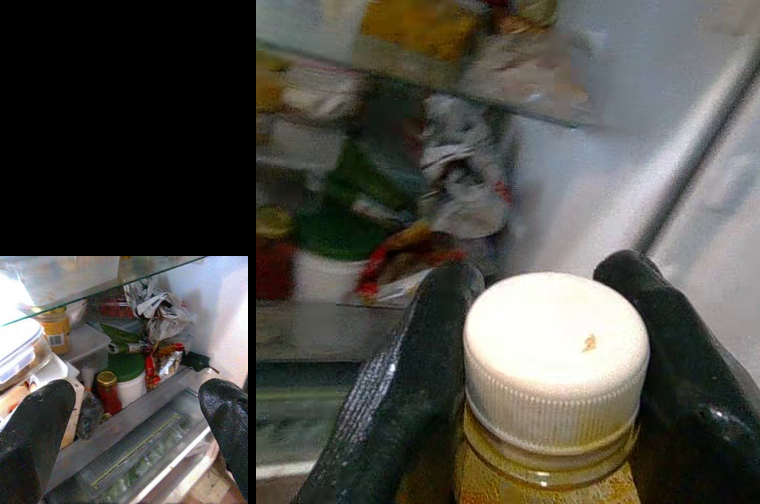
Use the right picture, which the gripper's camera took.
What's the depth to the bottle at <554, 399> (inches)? around 2.2 inches
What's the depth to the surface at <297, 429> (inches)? around 18.3 inches
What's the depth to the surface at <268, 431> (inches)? around 17.9 inches
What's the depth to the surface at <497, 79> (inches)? around 13.8 inches
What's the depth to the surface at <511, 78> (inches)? around 13.8 inches
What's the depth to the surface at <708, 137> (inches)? around 10.5 inches
